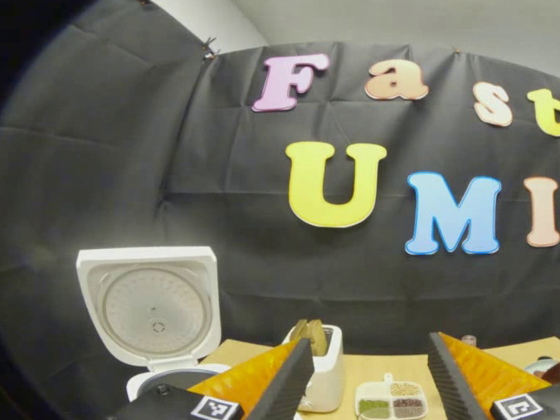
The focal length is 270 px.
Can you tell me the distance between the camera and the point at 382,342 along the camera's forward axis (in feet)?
2.61

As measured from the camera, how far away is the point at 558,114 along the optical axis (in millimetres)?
609

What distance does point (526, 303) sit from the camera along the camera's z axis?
24.60 inches

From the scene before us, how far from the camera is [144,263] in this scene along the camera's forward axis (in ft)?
1.28

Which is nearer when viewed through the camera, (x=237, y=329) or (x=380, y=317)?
(x=380, y=317)

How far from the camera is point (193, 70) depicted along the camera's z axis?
43.91 inches

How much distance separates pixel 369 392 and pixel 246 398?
2.124 feet

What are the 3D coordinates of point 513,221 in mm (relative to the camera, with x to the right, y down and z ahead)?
(844, 33, 689)

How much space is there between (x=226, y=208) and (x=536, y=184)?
48.46 inches

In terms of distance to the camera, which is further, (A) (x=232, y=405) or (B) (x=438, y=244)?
(B) (x=438, y=244)

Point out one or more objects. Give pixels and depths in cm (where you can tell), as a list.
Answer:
- white toaster (319,367)
- rice cooker (153,322): 41.3 cm

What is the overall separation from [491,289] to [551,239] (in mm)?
366

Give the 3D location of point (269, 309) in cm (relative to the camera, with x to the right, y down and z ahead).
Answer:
(-5.9, 40.8, 92.4)

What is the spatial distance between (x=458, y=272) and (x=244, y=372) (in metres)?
0.91

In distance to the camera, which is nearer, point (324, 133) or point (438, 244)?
point (438, 244)

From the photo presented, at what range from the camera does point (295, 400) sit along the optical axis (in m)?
0.10

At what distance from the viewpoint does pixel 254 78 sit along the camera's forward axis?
1.07 m

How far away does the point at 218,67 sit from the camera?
1138 mm
